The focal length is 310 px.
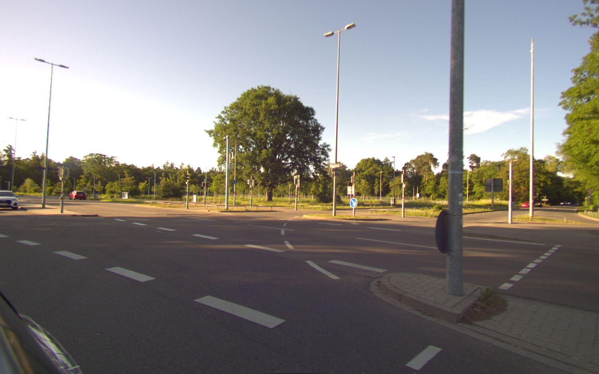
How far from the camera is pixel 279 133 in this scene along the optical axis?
50.8 meters

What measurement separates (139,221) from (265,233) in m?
8.55

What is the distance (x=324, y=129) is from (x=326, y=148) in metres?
3.48

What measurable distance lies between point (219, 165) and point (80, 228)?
148ft

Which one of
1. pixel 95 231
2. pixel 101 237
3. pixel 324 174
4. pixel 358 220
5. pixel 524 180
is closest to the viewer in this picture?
pixel 101 237

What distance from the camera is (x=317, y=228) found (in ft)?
43.8

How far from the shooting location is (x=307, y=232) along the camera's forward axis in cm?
1165

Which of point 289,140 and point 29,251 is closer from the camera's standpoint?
point 29,251

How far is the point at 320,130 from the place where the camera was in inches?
2074

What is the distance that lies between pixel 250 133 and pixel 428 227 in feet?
128

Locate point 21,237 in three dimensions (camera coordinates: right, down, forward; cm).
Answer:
(-904, 164, 1029)

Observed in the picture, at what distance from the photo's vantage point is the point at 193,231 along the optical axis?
38.6 feet

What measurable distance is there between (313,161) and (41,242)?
44652mm

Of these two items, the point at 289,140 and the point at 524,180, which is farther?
the point at 524,180

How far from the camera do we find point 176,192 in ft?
188

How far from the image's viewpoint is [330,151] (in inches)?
2095

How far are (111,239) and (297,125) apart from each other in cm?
4179

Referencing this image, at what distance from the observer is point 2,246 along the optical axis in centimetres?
851

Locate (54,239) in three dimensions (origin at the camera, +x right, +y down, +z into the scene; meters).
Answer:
(-7.53, 1.64, 9.75)

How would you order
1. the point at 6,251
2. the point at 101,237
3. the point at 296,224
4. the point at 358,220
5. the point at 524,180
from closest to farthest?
1. the point at 6,251
2. the point at 101,237
3. the point at 296,224
4. the point at 358,220
5. the point at 524,180

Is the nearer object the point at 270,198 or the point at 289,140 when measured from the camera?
the point at 289,140

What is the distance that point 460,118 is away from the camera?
13.7 feet

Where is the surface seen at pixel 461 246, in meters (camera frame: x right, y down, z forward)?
(4.74, 1.68, 8.87)
